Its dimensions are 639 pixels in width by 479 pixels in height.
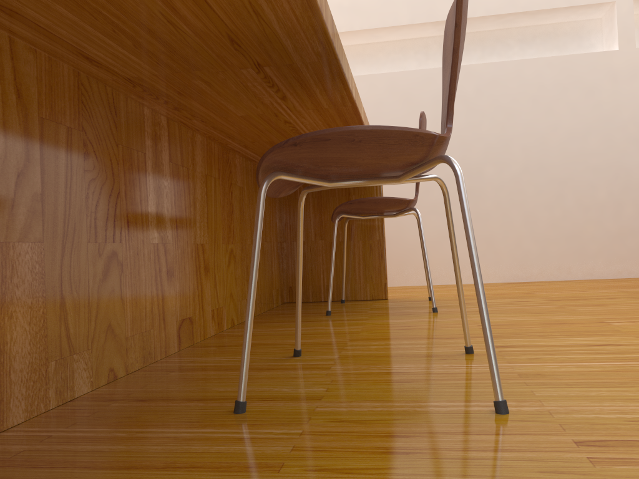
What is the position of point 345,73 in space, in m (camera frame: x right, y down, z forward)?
(0.05, -0.32, 1.06)

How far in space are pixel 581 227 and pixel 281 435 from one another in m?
2.70

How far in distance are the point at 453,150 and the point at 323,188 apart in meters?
2.22

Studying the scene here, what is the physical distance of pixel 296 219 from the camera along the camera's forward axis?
2.42 m

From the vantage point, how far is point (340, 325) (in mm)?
1625

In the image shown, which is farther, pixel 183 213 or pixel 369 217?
pixel 369 217

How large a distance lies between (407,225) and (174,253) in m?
1.97

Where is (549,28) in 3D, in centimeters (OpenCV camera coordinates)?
(133, -122, 319)

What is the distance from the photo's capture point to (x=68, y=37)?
0.82 meters

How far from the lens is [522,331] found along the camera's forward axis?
4.49 ft

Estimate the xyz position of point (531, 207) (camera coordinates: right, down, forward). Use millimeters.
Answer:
(1148, -174, 2990)

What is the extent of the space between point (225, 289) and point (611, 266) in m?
2.21

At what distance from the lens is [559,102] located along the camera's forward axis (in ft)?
9.75

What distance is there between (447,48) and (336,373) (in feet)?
2.15

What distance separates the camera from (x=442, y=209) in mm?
3067

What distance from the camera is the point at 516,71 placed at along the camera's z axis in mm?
3011

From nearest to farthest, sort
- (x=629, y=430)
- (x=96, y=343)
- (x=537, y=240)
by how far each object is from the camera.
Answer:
(x=629, y=430) < (x=96, y=343) < (x=537, y=240)

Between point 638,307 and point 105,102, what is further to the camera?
point 638,307

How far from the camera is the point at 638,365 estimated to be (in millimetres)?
953

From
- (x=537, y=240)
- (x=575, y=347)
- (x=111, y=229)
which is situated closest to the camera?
(x=111, y=229)

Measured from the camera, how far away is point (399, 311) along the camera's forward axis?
6.27 ft

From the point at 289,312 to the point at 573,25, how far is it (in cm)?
244
